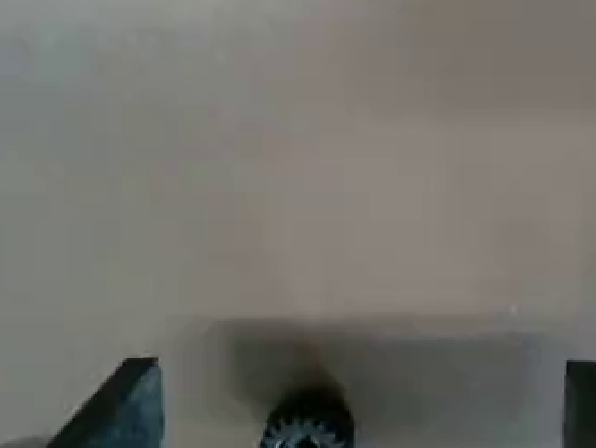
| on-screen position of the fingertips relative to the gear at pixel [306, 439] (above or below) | above |
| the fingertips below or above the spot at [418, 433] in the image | above |
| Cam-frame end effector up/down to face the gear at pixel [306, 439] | down |
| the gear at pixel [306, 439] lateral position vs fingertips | left 1.5 cm |
